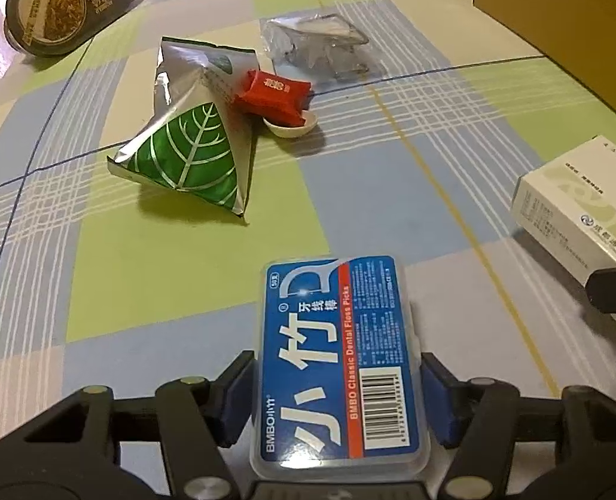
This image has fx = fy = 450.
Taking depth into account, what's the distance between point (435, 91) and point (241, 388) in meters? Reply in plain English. About 0.265 metres apart.
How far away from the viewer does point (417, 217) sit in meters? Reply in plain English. 0.230 metres or so.
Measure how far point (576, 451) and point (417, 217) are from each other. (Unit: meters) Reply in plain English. approx 0.176 metres
